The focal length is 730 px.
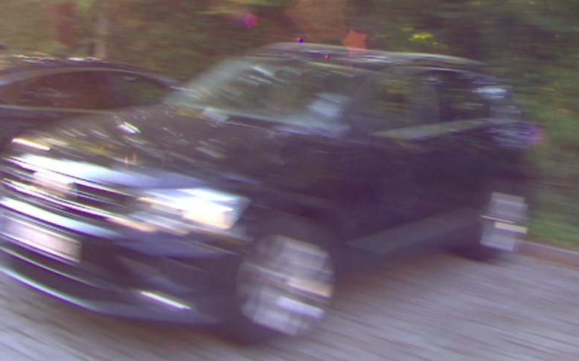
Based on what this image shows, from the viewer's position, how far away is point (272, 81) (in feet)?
15.7

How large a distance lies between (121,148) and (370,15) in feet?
21.7

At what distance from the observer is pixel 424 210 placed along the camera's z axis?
23.3 ft

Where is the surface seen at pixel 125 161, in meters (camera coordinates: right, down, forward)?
(-0.76, -0.09, 3.64)

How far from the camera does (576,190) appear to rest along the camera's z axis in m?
7.16

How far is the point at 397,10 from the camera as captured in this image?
9202 millimetres

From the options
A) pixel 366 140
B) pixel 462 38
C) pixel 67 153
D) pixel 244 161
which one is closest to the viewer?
pixel 244 161

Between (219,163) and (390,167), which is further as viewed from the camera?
(390,167)

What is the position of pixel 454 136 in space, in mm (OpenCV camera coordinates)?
(1176, -291, 5102)

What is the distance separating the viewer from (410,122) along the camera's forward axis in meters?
4.99

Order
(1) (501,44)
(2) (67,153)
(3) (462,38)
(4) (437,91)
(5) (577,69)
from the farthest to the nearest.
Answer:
(3) (462,38)
(1) (501,44)
(5) (577,69)
(4) (437,91)
(2) (67,153)

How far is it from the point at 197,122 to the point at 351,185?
3.08ft

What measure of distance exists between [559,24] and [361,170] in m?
4.87

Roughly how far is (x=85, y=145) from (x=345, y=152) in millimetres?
1369

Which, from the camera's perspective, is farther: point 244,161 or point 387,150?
point 387,150

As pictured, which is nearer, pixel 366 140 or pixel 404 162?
pixel 366 140

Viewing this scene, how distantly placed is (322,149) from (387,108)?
2.12 feet

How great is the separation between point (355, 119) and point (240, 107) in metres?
0.76

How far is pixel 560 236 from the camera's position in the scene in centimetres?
654

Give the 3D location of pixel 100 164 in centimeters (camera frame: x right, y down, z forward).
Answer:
(-94, -9, 393)

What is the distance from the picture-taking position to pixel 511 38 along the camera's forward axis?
8.53 meters

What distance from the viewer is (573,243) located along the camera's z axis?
6.48 meters

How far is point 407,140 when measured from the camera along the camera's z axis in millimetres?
4673
